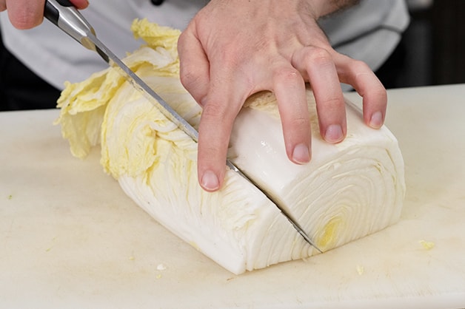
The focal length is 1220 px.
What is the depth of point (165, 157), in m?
0.842
